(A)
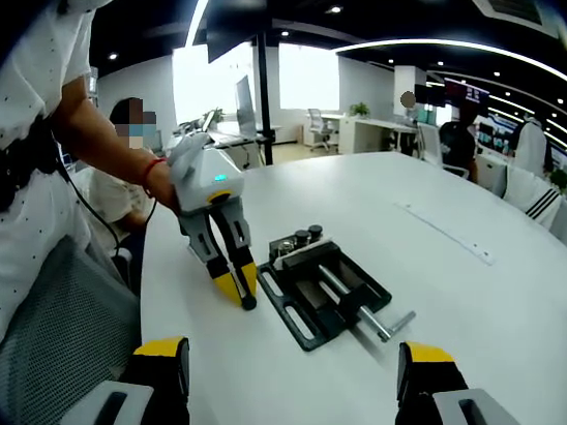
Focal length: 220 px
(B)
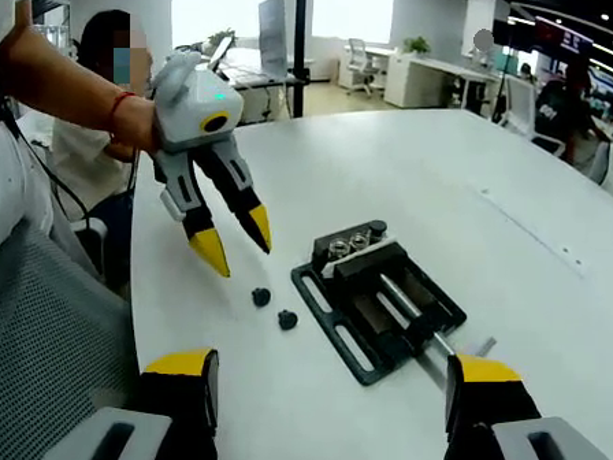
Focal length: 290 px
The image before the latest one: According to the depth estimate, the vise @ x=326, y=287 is 252mm from the camera.
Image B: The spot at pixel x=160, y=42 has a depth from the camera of 3044mm.
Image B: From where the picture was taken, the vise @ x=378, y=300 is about 268mm away.
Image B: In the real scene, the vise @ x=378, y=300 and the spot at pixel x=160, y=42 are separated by 4396mm, point to point.
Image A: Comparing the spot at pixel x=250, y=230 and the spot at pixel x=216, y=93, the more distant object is the spot at pixel x=216, y=93.
